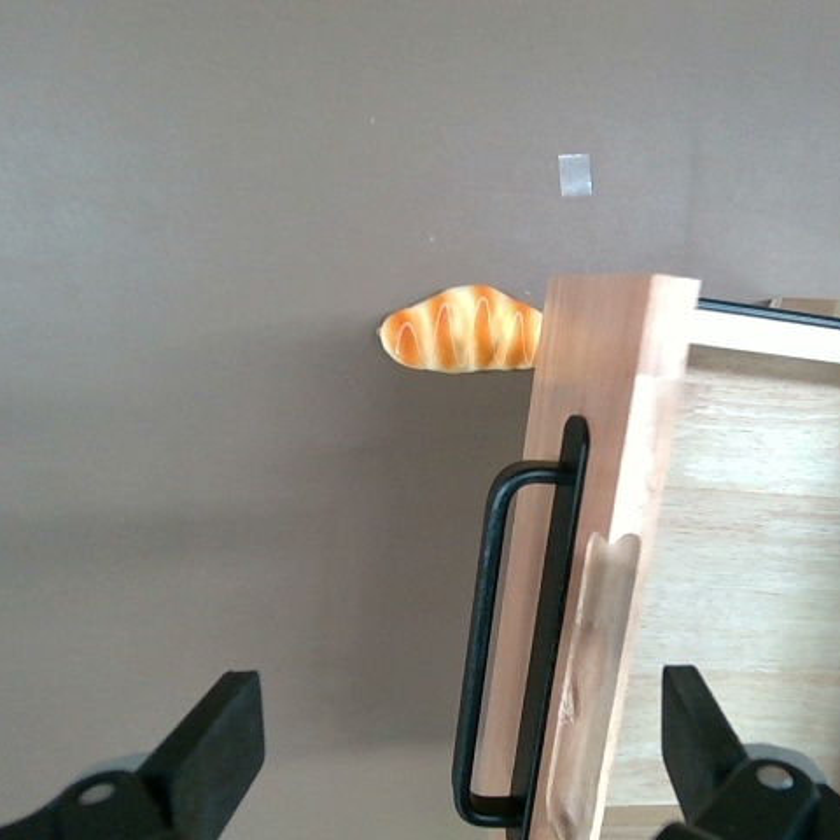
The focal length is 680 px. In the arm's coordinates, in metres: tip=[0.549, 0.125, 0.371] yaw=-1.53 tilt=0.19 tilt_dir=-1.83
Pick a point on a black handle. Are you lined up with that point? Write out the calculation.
Black handle: pixel (548, 650)
Spot straight below the gripper: (402, 395)
Error right in the picture ≈ 0.044 m
Error up in the picture ≈ -0.058 m
Picture right, in the arm's axes = (cos(yaw), sin(yaw)) = (cos(-1.53), sin(-1.53)) = (0.041, -0.999)
Picture up, in the arm's axes = (-sin(yaw), cos(yaw)) = (0.999, 0.041)
Move = error right × picture right + error up × picture up = 0.044 × (0.041, -0.999) + (-0.058) × (0.999, 0.041) = (-0.056, -0.046) m
Goal = tip + move = (0.549, 0.125) + (-0.056, -0.046) = (0.493, 0.079) m
Distance to move = √((-0.056)² + (-0.046)²) = 0.072 m
Lined up (within 0.02 m)? 0.072 ≥ 0.02, so no
